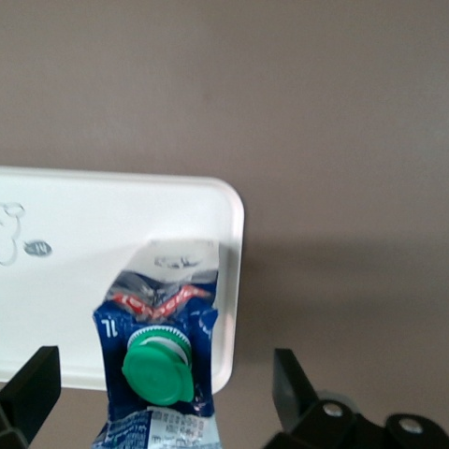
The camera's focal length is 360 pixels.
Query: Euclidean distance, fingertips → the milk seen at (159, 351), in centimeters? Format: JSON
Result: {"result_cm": 0.6}
